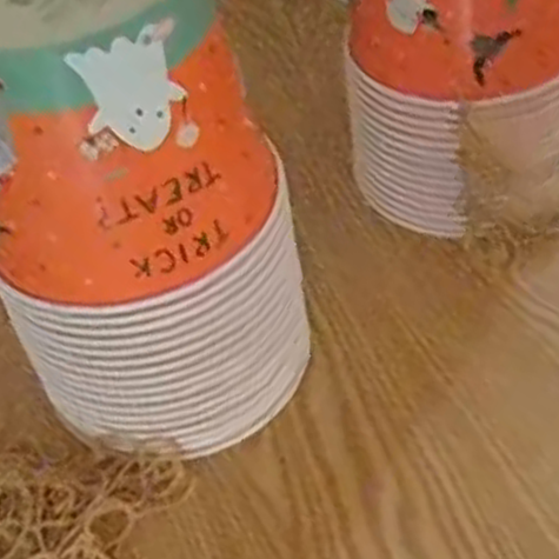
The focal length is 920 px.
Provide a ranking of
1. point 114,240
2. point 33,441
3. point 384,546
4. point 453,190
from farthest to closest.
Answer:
point 453,190, point 33,441, point 384,546, point 114,240

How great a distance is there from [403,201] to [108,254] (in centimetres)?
27.6

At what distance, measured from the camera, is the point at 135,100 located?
0.386 m

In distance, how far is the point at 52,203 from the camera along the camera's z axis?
0.408 metres

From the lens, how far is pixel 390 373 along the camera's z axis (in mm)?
556

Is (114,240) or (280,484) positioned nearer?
(114,240)

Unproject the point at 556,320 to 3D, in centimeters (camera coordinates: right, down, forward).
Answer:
(17.2, 2.6, 56.5)

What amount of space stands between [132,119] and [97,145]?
0.018 m

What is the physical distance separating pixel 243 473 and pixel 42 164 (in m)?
0.214

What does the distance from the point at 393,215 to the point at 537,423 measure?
0.195m

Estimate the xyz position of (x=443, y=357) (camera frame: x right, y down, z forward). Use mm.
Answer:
(100, 48, 560)

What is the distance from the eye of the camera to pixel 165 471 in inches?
20.49

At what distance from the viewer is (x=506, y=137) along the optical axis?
560 mm

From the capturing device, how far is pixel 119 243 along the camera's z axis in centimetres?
42.0

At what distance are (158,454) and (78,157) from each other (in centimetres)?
19.7

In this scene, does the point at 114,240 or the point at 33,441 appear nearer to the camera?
the point at 114,240

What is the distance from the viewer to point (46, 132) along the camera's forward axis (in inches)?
15.14

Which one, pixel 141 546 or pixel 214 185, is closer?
pixel 214 185

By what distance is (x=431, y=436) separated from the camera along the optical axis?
1.708 ft

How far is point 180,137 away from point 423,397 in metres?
0.229

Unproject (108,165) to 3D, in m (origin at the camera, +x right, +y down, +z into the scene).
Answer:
(-0.073, -0.049, 0.398)

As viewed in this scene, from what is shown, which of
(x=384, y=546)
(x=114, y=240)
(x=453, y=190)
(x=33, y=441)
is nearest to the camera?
(x=114, y=240)

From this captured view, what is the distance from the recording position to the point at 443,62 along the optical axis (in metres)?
0.543
